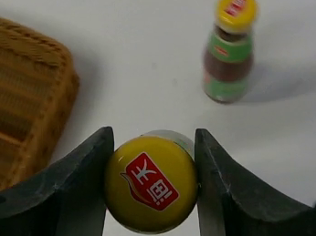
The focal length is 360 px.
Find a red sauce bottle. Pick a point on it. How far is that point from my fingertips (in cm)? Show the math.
Where the fingertips would meet: pixel (153, 136), depth ≈ 14.9 cm
Red sauce bottle: pixel (151, 182), depth ≈ 11.5 cm
Ahead = object depth − fingertip depth = 11.5 − 14.9 = -3.4 cm
Right of the fingertips ≈ 0.0 cm
Down from the fingertips ≈ 1.1 cm
Total distance = √(ahead² + right² + down²) = √((-3.4)² + 0.0² + 1.1²) = 3.6 cm
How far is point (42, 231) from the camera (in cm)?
6.6
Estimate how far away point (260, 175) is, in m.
0.42
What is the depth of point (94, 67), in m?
0.48
